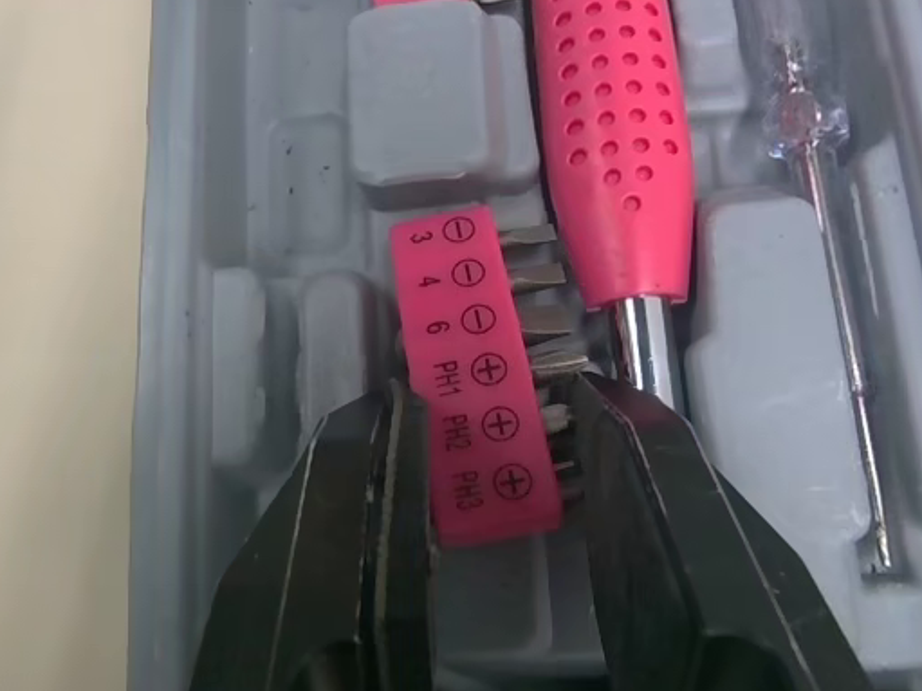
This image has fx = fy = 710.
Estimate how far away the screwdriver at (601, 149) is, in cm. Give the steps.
True span ≈ 2.1 cm
Edges: (543, 154), (687, 142)
Apparent span = sqrt((687 - 543)^2 + (154 - 142)^2) = 144 px
Distance from the camera = focal length * true span / apparent span = 710 * 2.1 / 144 = 10.4 cm
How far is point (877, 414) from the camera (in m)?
0.10
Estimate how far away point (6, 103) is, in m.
0.15
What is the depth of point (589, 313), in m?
0.10
